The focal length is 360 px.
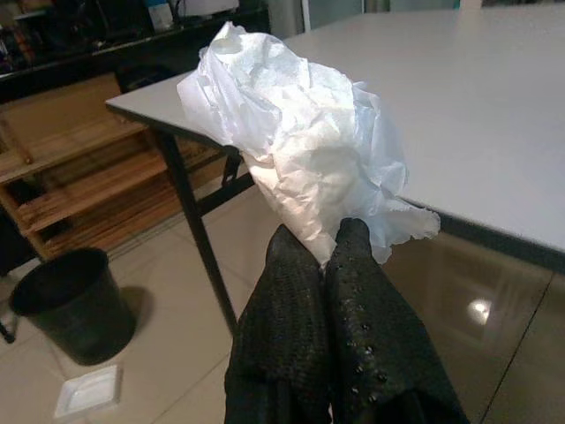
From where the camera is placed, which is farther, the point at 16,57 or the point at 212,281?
the point at 16,57

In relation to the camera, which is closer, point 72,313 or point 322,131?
point 322,131

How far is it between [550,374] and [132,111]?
3.289 feet

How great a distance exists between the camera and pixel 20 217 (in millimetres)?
1124

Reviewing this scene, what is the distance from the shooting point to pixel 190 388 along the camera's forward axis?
0.894 m

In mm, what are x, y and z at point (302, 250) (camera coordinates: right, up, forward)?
(5, -9, 82)

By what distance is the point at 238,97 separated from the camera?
0.088m

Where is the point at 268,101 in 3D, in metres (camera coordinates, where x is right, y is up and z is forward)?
(-0.003, 0.027, 0.088)

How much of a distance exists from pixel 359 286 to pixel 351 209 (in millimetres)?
29

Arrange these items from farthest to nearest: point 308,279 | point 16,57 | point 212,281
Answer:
point 16,57 → point 212,281 → point 308,279

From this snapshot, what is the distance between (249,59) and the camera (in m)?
0.087

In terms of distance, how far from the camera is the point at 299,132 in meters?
0.086

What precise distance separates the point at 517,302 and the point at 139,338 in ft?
3.451

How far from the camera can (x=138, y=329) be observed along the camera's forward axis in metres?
1.065

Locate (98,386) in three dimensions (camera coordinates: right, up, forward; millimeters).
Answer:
(-468, -444, 911)

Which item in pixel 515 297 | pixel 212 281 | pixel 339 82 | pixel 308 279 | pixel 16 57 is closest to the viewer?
pixel 308 279

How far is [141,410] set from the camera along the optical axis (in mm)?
867

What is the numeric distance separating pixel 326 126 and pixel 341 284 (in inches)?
1.51

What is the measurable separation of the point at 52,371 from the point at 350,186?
119.4 centimetres

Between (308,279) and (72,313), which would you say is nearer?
(308,279)

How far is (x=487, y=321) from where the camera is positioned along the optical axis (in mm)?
915

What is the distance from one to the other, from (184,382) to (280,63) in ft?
3.201

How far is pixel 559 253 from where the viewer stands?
17.2 cm
